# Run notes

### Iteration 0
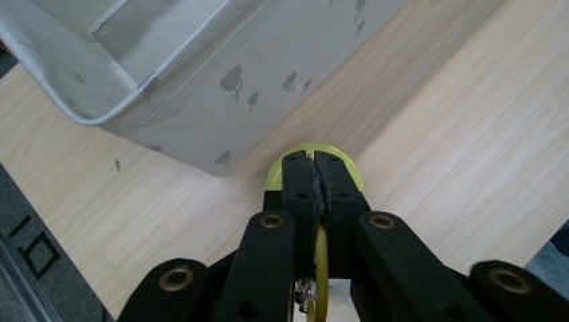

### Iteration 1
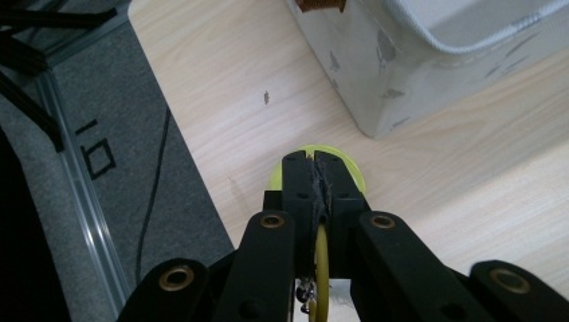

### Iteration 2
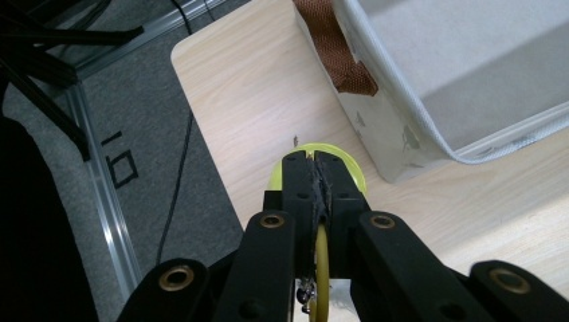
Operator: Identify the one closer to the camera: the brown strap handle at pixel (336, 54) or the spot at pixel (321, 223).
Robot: The spot at pixel (321, 223)
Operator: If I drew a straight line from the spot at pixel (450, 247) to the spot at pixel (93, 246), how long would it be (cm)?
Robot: 124.4 centimetres
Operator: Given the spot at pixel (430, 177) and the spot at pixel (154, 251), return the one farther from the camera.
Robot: The spot at pixel (154, 251)
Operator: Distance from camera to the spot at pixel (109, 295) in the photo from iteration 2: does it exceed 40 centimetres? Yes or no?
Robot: Yes
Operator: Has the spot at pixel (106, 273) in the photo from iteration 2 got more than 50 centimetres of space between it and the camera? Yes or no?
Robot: Yes
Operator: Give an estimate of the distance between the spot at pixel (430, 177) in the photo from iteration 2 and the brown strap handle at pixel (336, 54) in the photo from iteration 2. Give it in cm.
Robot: 20.3 centimetres
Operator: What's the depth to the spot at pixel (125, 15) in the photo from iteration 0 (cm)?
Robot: 37.7 centimetres
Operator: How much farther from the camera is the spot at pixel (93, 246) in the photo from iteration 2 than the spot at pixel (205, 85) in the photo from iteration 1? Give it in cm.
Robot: 76.2 centimetres
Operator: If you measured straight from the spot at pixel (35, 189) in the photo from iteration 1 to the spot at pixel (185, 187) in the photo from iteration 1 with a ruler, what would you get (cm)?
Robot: 62.1 centimetres
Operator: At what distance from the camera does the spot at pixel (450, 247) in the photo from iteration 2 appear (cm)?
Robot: 33.3 centimetres
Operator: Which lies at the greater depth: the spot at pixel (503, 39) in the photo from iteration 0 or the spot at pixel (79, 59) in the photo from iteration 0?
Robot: The spot at pixel (503, 39) in the photo from iteration 0
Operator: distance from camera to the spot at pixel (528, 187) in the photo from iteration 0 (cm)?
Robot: 28.9 centimetres
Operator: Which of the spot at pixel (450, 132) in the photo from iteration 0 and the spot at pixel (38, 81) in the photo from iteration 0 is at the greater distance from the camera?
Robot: The spot at pixel (450, 132) in the photo from iteration 0
